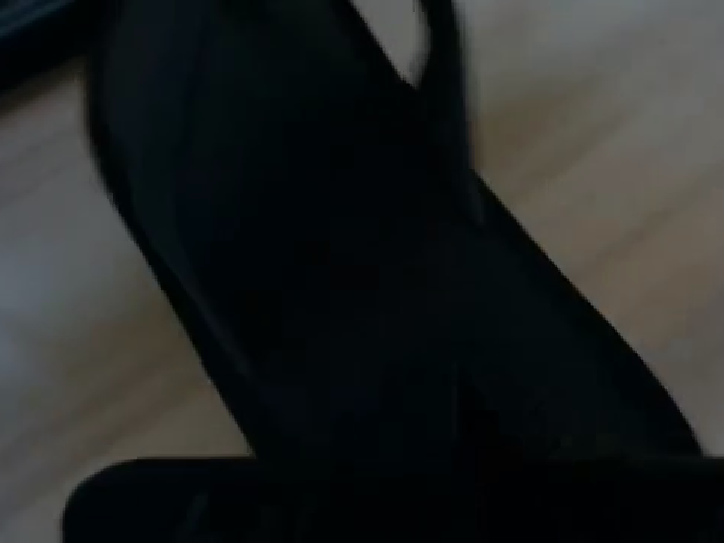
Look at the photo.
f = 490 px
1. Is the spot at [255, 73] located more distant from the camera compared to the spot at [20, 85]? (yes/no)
No.
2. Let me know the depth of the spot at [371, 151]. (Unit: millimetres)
I'd estimate 168 mm.
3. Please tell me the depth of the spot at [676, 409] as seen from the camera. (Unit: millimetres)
I'd estimate 114 mm.
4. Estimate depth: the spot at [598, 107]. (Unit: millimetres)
159 mm.
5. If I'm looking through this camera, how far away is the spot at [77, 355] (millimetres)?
Estimated at 159 mm.
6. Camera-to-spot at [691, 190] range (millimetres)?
About 139 mm.
